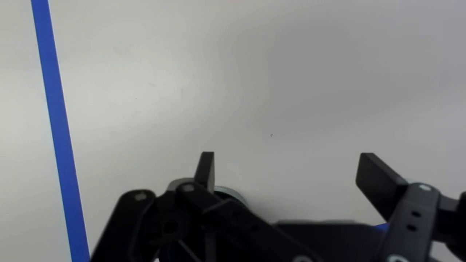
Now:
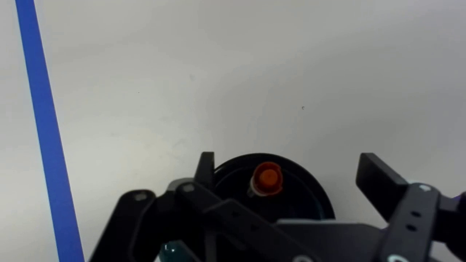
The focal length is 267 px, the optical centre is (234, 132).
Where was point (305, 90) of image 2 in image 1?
[277, 120]
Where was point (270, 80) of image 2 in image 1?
[249, 106]
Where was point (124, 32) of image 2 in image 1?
[128, 37]
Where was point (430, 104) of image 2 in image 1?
[377, 151]
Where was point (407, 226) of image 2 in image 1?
on the gripper
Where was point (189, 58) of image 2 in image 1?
[183, 73]
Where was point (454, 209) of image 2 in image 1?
on the gripper
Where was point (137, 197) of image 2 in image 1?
on the gripper
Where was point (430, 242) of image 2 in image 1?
on the gripper
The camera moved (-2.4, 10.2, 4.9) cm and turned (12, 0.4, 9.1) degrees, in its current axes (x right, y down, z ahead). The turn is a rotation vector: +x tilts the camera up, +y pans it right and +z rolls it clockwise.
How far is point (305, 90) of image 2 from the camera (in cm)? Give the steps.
In image 1: (277, 120)
Lens distortion: small
With the camera's turn undone = (277, 120) rotated by (-12, -0.4, -9.1) degrees = (278, 169)
Parallax in y = 169 − 90 = 79 px
Pixels from centre = 169 − 132 = 37 px
Depth = (focal length × move down − pixels from centre × move ahead) / parallax = (267 × 10.2 − 37 × 4.9) / 79 = (2723.4 − 181.3) / 79 = 2542.1 / 79 = 32.2 cm
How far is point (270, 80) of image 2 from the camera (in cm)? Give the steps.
In image 1: (249, 106)
Lens distortion: small
With the camera's turn undone = (249, 106) rotated by (-12, -0.4, -9.1) degrees = (247, 160)
Parallax in y = 160 − 80 = 80 px
Pixels from centre = 160 − 132 = 28 px
Depth = (focal length × move down − pixels from centre × move ahead) / parallax = (267 × 10.2 − 28 × 4.9) / 80 = (2723.4 − 137.2) / 80 = 2586.2 / 80 = 32.3 cm
